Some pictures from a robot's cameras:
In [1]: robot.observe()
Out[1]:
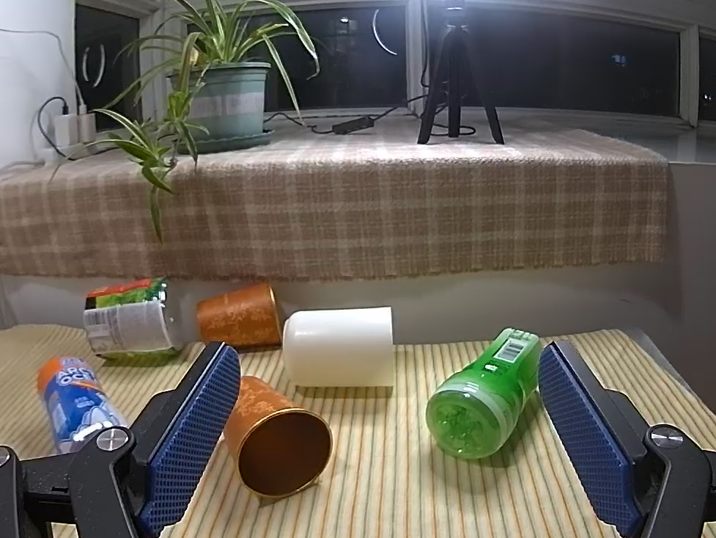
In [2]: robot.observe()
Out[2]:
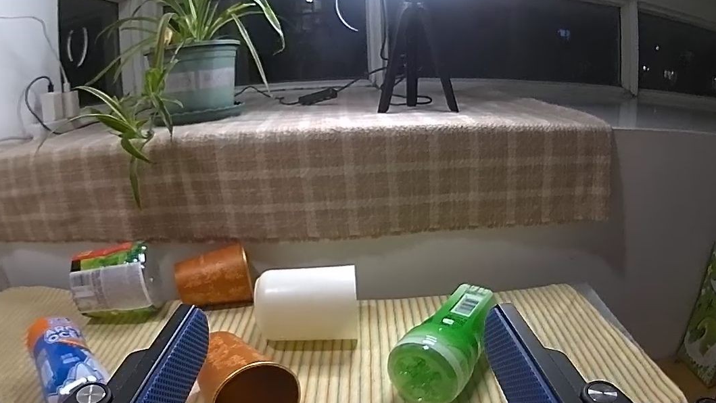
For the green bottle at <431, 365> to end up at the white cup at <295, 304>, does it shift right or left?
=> Left
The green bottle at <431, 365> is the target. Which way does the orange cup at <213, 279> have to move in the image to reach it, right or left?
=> Right
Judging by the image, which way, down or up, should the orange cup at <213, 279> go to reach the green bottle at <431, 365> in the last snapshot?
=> Down
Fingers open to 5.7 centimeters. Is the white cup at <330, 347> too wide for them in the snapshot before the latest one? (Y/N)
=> Y
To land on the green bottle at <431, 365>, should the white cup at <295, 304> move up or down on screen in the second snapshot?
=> Down
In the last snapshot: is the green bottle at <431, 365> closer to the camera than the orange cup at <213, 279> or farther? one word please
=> Closer
